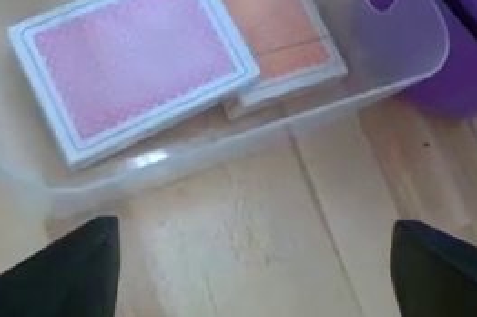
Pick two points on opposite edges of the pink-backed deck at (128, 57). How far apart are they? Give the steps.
Real size ≈ 9.2 cm
Edges: (38, 102), (226, 10)
Size in the image = √((226 - 38)² + (102 - 10)²) = 209 px
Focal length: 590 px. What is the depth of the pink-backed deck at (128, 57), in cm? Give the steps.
Depth = focal length × real size / size in the image = 590 × 9.2 / 209 = 26.0 cm
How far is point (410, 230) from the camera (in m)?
0.10
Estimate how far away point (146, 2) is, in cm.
26.2
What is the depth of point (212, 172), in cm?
28.7
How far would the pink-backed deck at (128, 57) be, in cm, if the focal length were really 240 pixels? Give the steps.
Depth = focal length × real size / size in the image = 240 × 9.2 / 209 = 10.6 cm
